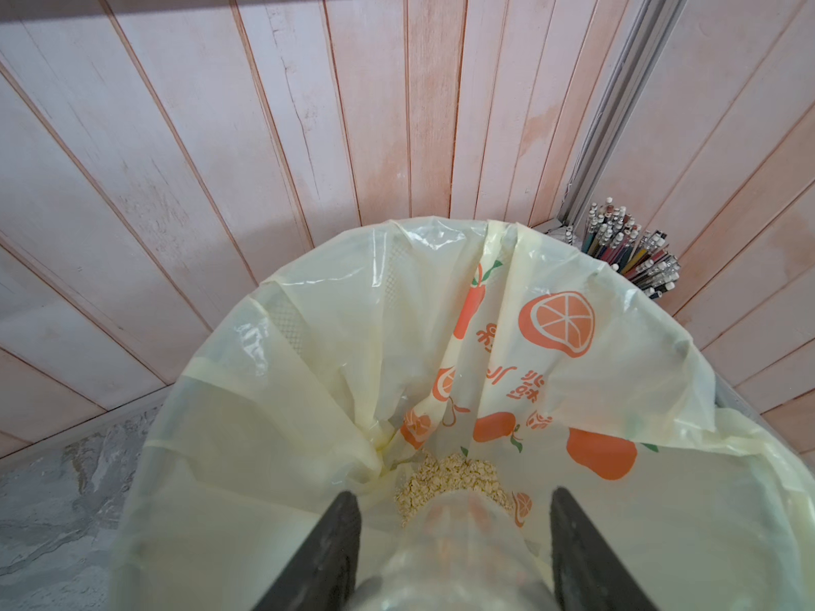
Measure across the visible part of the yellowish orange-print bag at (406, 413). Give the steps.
Physical size ≈ 25.3 cm
Edges: (160, 413), (739, 414)
Apparent size = √((739 − 160)² + (414 − 413)²) = 579 px
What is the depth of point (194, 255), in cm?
35.3
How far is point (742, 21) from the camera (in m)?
0.392
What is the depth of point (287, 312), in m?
0.175
